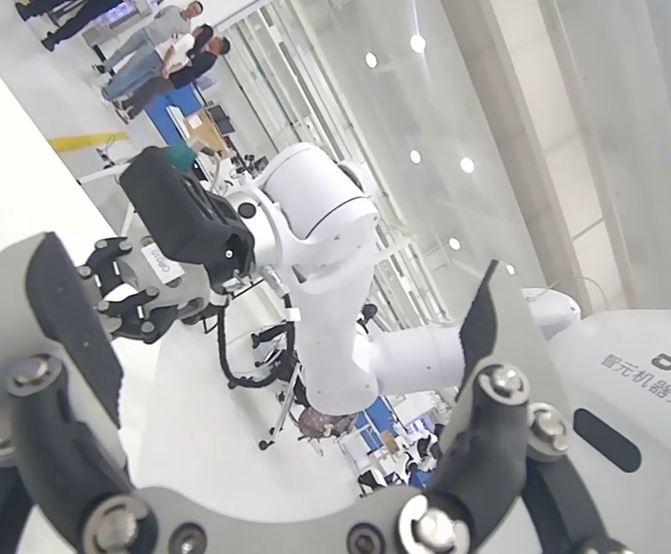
What depth does the camera see point (586, 420) at? Answer in m. Number only.
0.41
What depth does the camera see point (119, 212) at? Answer in m. Number only.
2.76
What depth does the camera see point (162, 426) at? Answer in m. Number only.
1.88
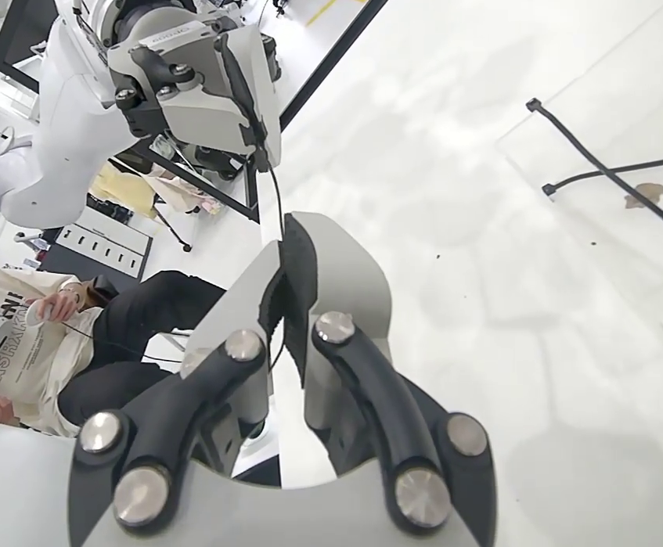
What depth does the camera see point (567, 486) at? Answer in m. Number only.
0.16
What depth does the camera see point (216, 357) at? Answer in m. Number only.
0.08
What depth does the camera see point (627, 145) at? Answer in m. Number only.
0.18
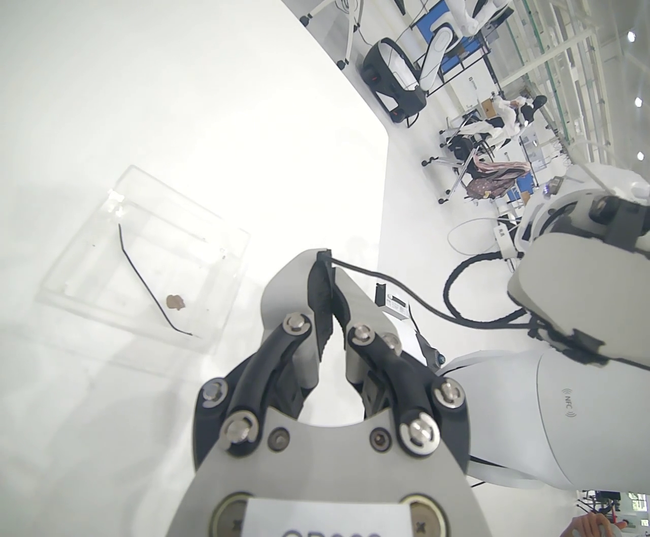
What depth does the camera see point (187, 444) at? Answer in m. Number only.
0.17
What depth does the camera see point (361, 57) at? Answer in m. Number only.
2.29
What depth does the camera see point (550, 57) at? Answer in m. Number only.
3.74
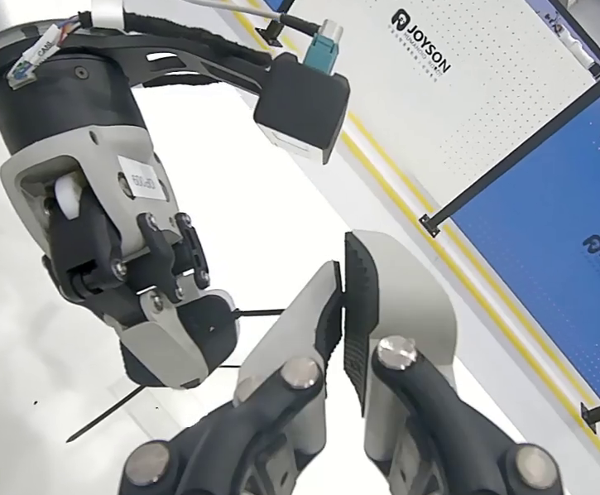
What depth does the camera see point (561, 292) at? Answer in m. Number only.
1.72
What depth does the camera see point (573, 364) at? Answer in m. Number only.
1.84
What depth does the camera see point (476, 260) at? Answer in m. Number only.
1.88
